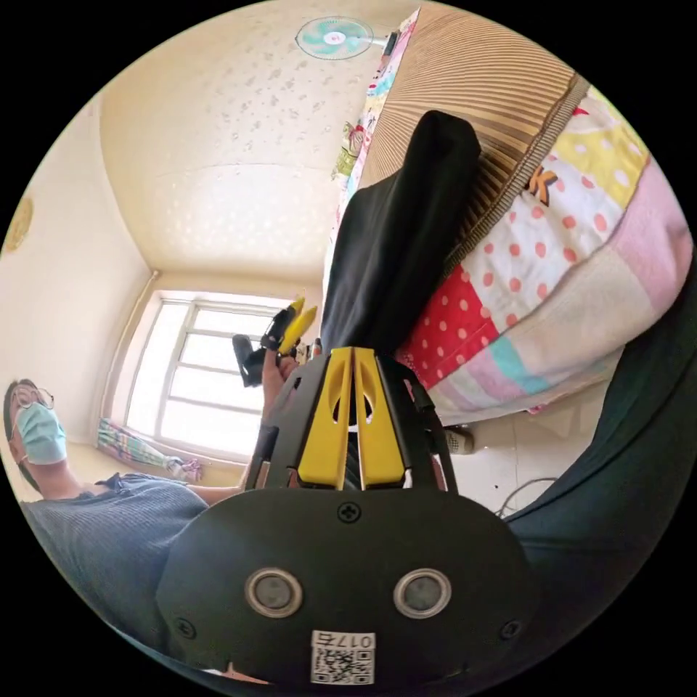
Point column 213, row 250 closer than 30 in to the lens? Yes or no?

no

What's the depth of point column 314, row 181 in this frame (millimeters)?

1131 mm

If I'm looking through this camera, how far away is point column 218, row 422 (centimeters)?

160.6 cm

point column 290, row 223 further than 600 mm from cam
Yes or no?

yes

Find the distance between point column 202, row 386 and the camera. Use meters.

1.685 m

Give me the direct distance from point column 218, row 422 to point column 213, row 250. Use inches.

66.6 in

